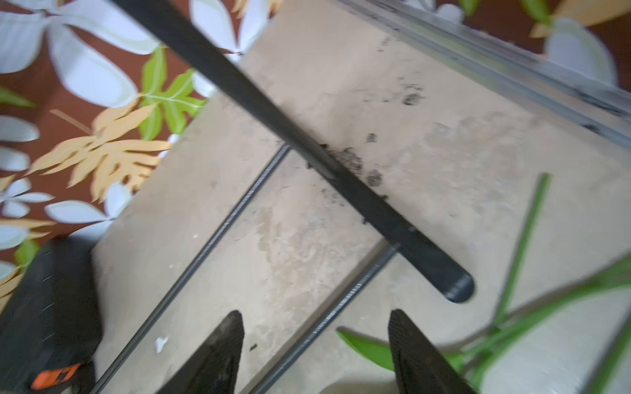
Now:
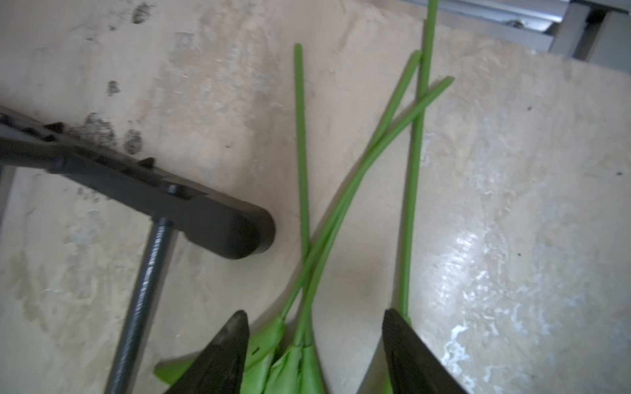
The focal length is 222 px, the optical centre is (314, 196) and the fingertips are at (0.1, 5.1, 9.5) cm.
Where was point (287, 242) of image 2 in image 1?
[480, 306]
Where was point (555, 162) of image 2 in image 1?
out of view
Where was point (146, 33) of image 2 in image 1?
[411, 113]
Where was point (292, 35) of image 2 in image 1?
[542, 164]
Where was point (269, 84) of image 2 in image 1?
[506, 189]
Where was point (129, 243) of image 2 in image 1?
[347, 240]
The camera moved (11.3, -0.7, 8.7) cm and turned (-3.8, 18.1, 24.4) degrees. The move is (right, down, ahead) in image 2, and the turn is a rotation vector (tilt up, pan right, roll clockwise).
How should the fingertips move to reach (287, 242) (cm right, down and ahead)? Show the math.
Match in image 1: (480, 306)
Lens distortion: small
Without the rotation = (480, 306) rotated by (3.8, -18.1, -24.4) degrees = (409, 222)
Shift in x = 409 − 287 = 122 px
Pixels from centre = 409 − 314 = 95 px
Depth = (focal length × move right − pixels from centre × move ahead) ÷ shift = (222 × 11.3 − 95 × 8.7) ÷ 122 = (2508.6 − 826.5) ÷ 122 = 1682.1 ÷ 122 = 13.8 cm
Right of the camera ≈ -1.6 cm
Down from the camera ≈ 2.7 cm
Offset = (right, down, depth) − fingertips = (-1.6, 2.7, 13.8) − (0.1, 5.1, 9.5) = (-1.7, -2.4, 4.3) cm
Between the fingers? no
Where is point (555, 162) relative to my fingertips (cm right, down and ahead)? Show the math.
Match in image 1: out of view, so can't triangulate
Estimated depth ≈ 11.2 cm
Right of the camera = (x − centre x) × depth ÷ focal length = (555 − 314) × 11.2 ÷ 222 = 12.2 cm
Down from the camera = (y − centre y) × depth ÷ focal length = (162 − 196) × 11.2 ÷ 222 = -1.7 cm
Offset = (right, down, depth) − fingertips = (12.2, -1.7, 11.2) − (0.1, 5.1, 9.5) = (12.1, -6.8, 1.7) cm
Between the fingers? no
